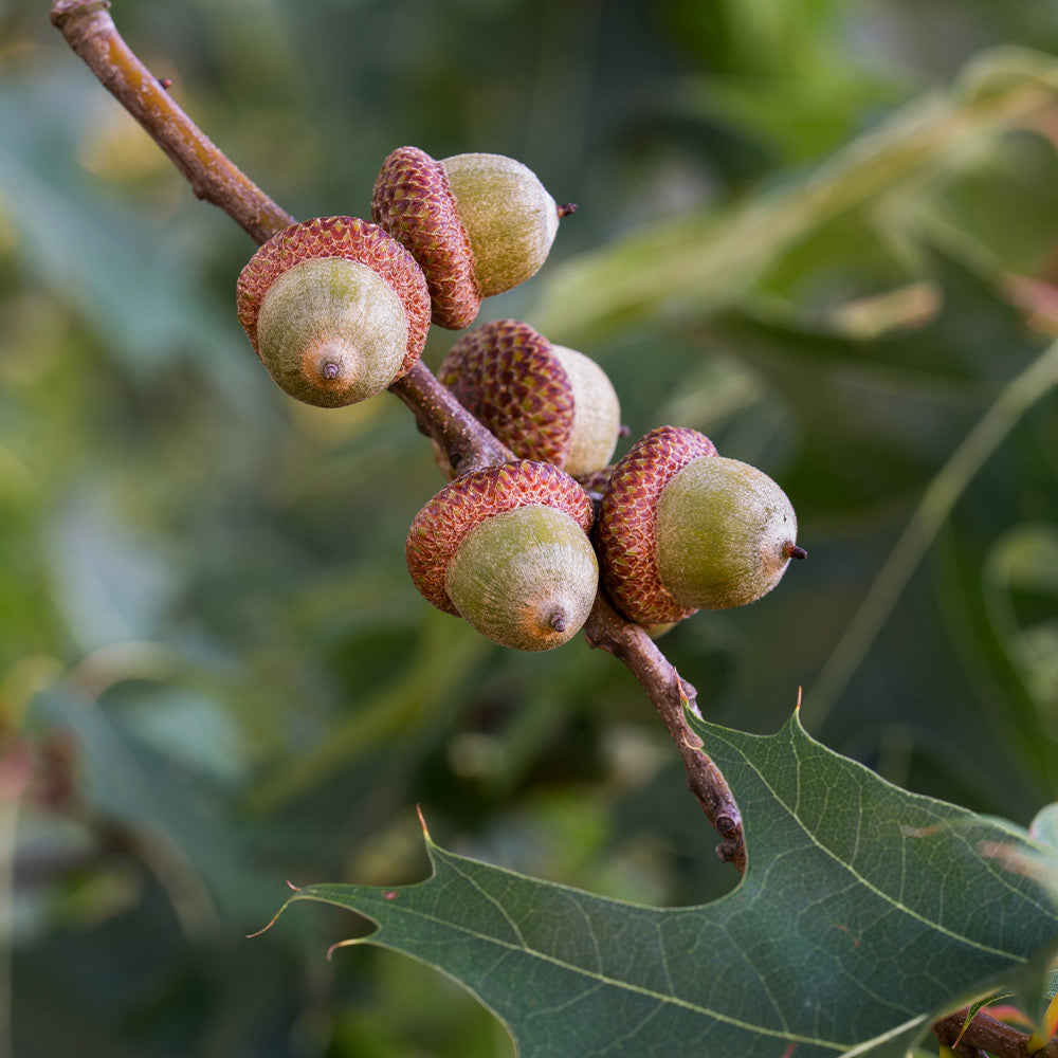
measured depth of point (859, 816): 0.14 meters
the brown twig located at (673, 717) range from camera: 0.14 meters
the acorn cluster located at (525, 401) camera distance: 0.16 meters
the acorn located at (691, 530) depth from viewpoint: 0.15 meters
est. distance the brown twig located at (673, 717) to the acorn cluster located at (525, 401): 0.03 meters
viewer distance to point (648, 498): 0.15 meters
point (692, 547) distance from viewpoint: 0.15 meters
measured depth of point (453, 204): 0.15 meters
